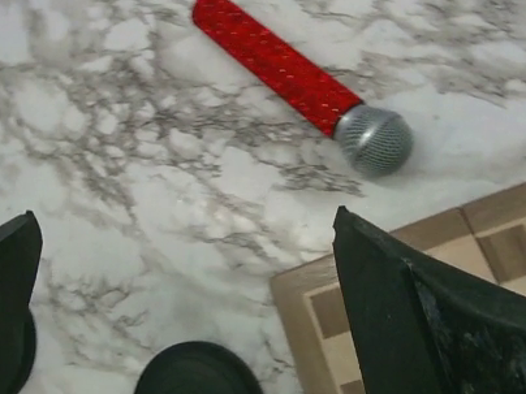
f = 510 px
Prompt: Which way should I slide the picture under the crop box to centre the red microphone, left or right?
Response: left

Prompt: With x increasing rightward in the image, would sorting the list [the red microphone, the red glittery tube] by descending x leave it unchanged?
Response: yes

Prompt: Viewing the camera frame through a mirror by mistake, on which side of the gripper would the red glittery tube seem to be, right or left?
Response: left

